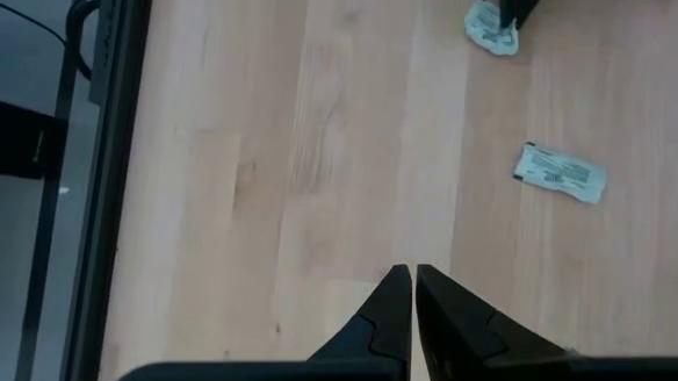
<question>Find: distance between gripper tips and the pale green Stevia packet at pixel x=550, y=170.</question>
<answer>20.8 cm</answer>
